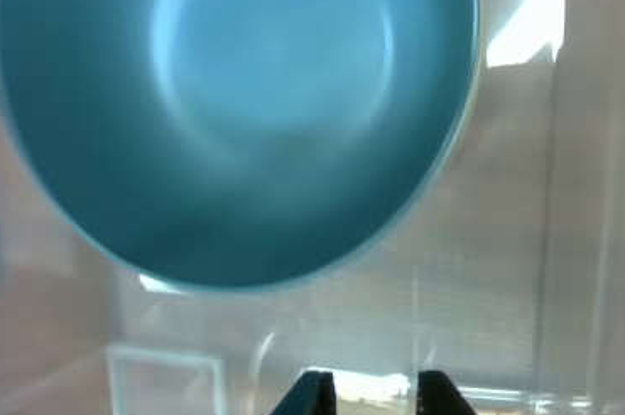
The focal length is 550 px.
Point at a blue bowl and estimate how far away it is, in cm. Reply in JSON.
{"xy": [232, 37], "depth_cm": 23.9}
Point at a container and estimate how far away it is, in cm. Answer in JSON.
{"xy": [49, 382], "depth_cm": 34.5}
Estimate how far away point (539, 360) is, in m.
0.269
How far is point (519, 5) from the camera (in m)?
0.240
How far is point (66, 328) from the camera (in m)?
0.333
